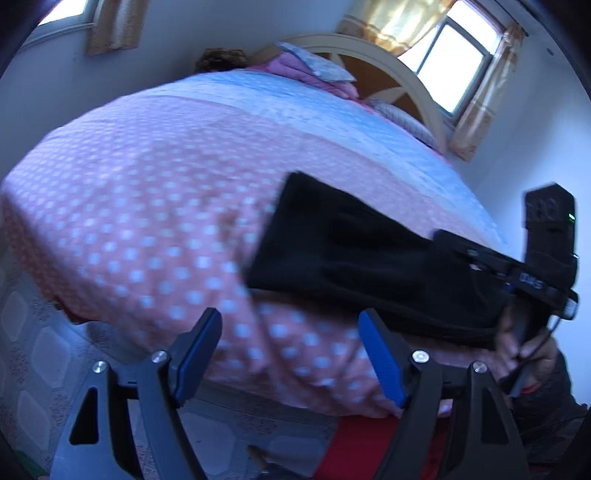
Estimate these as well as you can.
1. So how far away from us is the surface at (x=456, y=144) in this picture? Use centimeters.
Roughly 145.8 centimeters.
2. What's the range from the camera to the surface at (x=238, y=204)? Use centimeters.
The depth is 20.9 centimeters.
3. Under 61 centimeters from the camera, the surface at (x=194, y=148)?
Yes.
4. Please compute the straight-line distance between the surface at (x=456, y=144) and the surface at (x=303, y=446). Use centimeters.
~237.5 centimeters
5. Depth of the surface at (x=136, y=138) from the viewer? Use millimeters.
It's about 224 millimeters away.
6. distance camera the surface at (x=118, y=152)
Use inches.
Roughly 7.8 inches.
